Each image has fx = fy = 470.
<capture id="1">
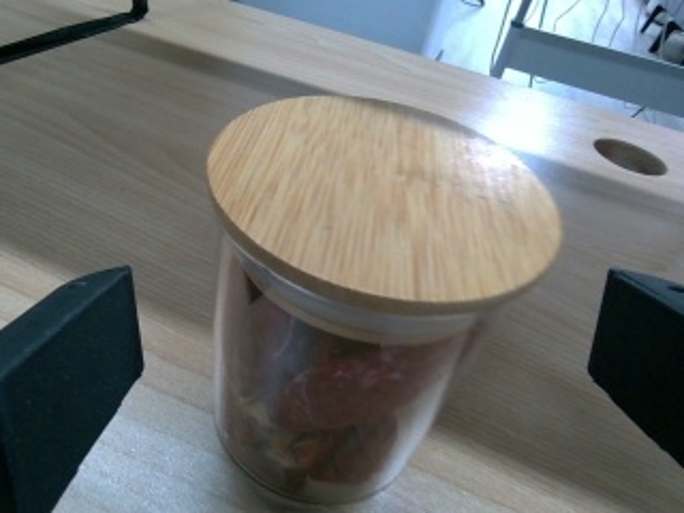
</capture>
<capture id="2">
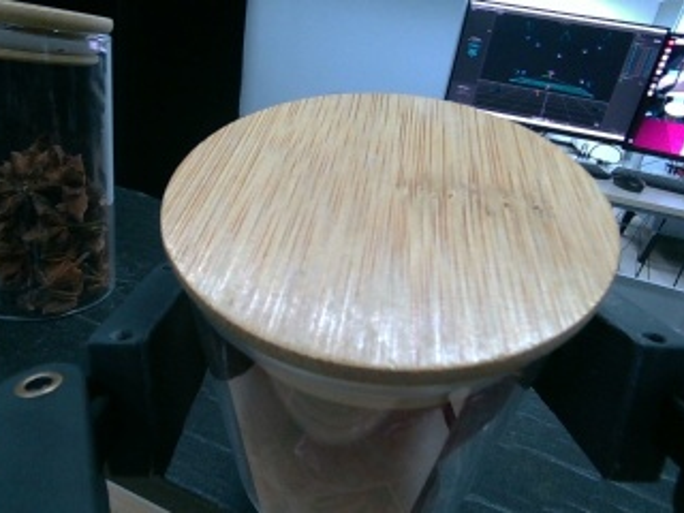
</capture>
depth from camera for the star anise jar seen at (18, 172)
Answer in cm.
roughly 15.8 cm

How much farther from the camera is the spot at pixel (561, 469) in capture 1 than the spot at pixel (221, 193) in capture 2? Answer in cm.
7.6 cm

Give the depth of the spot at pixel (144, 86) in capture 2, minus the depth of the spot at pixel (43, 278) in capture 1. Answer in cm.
104.4 cm

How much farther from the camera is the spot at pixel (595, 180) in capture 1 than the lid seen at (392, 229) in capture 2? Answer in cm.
23.4 cm

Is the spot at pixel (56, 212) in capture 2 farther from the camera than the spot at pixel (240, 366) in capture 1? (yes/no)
yes

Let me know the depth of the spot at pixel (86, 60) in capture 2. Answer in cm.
roughly 15.8 cm

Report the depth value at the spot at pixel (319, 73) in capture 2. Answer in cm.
roughly 149.5 cm

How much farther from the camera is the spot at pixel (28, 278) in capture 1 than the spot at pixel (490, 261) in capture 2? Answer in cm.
9.2 cm

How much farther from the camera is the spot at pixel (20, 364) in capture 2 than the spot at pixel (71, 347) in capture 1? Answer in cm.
8.5 cm

